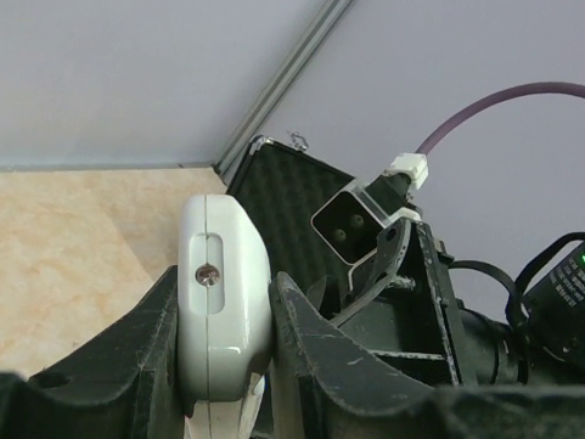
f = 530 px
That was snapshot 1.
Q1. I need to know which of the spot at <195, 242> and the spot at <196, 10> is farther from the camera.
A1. The spot at <196, 10>.

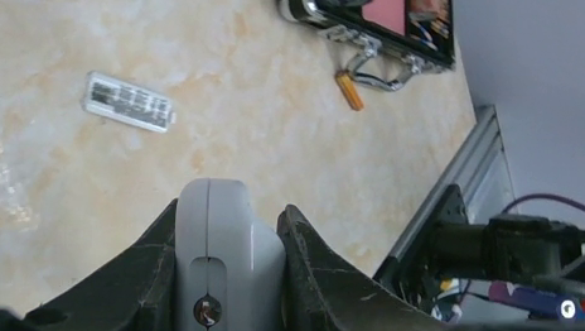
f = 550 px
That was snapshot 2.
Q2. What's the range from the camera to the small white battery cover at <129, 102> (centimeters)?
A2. 31.6 cm.

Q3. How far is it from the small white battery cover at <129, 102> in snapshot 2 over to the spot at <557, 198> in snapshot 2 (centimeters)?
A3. 76.2 cm.

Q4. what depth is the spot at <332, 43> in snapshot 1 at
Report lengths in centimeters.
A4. 91.4 cm.

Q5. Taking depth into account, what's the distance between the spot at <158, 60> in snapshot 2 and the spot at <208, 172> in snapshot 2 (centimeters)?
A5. 8.4 cm.

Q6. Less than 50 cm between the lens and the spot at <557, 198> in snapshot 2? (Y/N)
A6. N.

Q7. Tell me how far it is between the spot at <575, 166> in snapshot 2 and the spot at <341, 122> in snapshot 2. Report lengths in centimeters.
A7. 50.0 cm.

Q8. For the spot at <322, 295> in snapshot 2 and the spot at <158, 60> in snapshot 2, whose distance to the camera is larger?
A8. The spot at <158, 60> in snapshot 2.

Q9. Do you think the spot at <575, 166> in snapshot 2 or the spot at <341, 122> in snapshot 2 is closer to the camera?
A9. The spot at <341, 122> in snapshot 2.

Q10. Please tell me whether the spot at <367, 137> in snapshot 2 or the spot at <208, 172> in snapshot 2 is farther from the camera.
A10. The spot at <367, 137> in snapshot 2.

